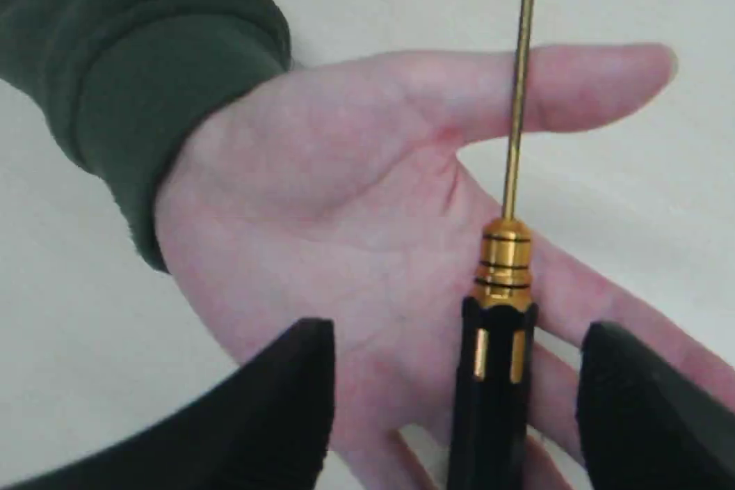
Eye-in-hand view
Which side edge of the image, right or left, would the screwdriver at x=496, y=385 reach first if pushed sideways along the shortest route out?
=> right
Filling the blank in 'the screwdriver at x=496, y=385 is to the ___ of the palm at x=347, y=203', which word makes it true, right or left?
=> right
